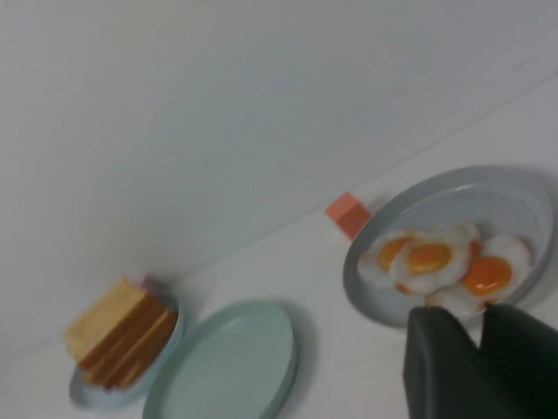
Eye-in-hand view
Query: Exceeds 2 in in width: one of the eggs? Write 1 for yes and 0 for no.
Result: 1
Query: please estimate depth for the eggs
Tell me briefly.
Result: Looks like 17.6 in.
